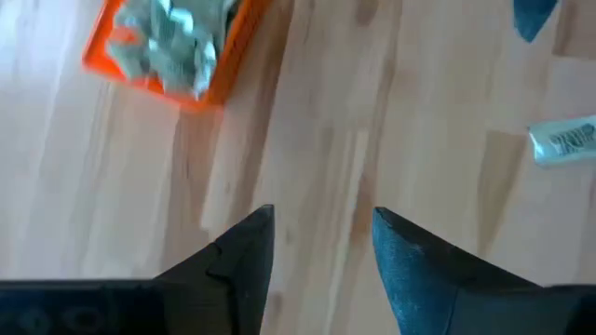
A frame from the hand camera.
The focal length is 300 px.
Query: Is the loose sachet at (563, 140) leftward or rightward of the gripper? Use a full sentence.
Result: Relative to the end effector, the loose sachet at (563, 140) falls on the right.
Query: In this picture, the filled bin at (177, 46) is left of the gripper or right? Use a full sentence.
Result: In the photo, the filled bin at (177, 46) is found to the left of the gripper.
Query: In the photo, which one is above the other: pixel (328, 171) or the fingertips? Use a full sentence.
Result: Pixel (328, 171) appears above the fingertips in the photo.
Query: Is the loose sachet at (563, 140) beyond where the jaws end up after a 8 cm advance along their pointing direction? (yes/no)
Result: yes
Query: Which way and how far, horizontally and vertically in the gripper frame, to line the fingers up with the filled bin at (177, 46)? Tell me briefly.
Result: Move the gripper 106 mm left and 66 mm up.
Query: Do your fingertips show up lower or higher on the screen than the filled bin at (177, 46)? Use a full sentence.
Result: In the 2D image, the fingertips appear lower than the filled bin at (177, 46).
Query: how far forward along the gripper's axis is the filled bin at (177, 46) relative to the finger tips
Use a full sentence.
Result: The along-axis distance from the fingertips to the filled bin at (177, 46) works out to 153 mm.
